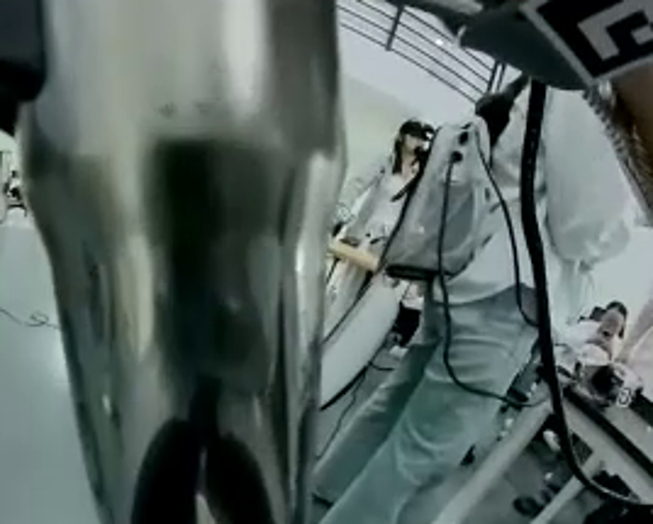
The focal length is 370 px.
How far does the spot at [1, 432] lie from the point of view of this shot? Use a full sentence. The range from the camera to the spot at [1, 432] is 0.796 meters.
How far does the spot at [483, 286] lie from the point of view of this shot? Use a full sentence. The range from the camera to the spot at [483, 286] is 0.786 meters.
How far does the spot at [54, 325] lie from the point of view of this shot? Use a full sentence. The range from the camera to the spot at [54, 325] is 1.607 meters.
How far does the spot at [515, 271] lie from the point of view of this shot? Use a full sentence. The range from the camera to the spot at [515, 271] is 0.760 meters.
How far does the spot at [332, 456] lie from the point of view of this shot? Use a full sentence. The range from the camera to the spot at [332, 456] is 1.158 meters.
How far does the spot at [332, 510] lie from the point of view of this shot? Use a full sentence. The range from the camera to the spot at [332, 510] is 0.893 meters.
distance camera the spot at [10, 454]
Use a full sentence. The depth at the spot at [10, 454] is 0.737 meters.
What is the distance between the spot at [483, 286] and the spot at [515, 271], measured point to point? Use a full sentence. A straight line from the spot at [483, 286] to the spot at [515, 271] would be 0.068 meters long.
